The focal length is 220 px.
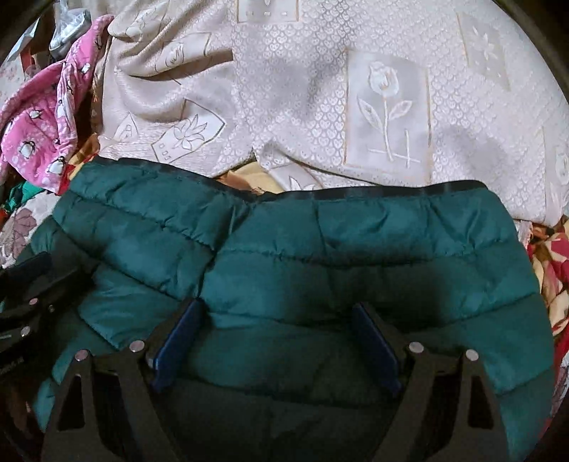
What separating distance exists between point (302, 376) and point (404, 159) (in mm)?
256

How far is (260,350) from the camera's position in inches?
3.63

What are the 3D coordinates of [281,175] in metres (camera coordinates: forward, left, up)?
(0.239, -0.002, 0.075)

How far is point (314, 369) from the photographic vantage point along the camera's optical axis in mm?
85

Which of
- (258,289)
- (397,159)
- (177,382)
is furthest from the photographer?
(397,159)

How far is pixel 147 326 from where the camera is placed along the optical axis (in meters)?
0.092

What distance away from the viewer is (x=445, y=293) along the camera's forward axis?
3.84 inches

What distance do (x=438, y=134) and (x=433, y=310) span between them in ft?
0.749

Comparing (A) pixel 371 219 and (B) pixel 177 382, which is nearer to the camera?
(B) pixel 177 382

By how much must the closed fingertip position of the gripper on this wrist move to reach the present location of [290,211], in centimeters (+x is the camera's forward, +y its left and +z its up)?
(0.3, -0.6, 5.5)

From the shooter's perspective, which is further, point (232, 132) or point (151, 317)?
point (232, 132)

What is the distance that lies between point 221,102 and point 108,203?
21.2 cm

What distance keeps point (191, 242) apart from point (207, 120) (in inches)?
9.15

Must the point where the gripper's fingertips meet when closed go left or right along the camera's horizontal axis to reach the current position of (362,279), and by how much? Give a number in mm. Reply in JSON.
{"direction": "right", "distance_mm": 45}

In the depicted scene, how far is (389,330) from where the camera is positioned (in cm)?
8.0

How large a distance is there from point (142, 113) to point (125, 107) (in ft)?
0.205

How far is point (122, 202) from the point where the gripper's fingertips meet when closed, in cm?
13.9

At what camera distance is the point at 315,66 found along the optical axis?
0.203 m

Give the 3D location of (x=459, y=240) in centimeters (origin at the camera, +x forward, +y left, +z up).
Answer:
(10.9, -12.0, 0.1)

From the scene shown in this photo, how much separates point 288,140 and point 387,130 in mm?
125

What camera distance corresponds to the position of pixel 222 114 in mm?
261

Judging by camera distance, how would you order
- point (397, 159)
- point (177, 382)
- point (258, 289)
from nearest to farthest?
point (177, 382), point (258, 289), point (397, 159)

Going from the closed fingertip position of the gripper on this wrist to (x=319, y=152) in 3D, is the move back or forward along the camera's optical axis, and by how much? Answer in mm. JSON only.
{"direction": "forward", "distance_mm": 102}

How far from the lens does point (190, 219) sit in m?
0.129

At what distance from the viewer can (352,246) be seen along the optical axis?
0.120 metres

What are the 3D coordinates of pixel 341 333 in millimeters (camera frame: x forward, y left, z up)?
(101, -32, -46)
